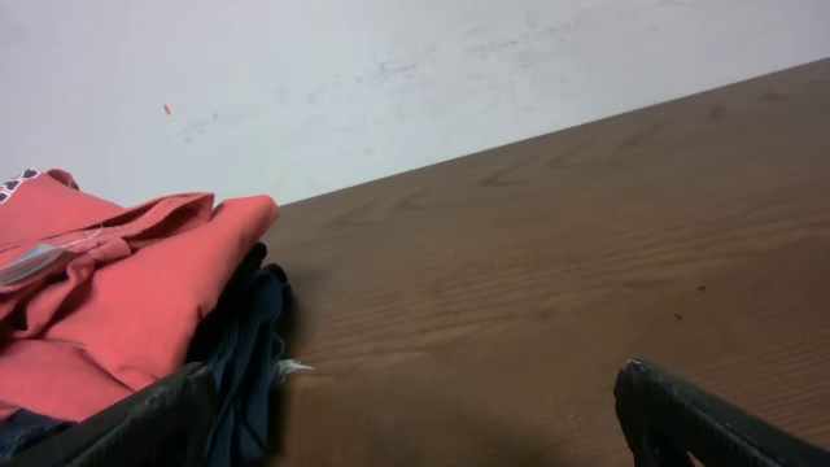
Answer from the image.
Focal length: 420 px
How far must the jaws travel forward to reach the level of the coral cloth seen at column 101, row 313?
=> 11.2 centimeters
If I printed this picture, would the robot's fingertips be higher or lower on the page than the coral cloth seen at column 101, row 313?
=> lower
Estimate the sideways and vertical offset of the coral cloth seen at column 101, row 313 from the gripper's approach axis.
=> left by 17.0 centimeters, down by 6.5 centimeters
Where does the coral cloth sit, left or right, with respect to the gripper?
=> left
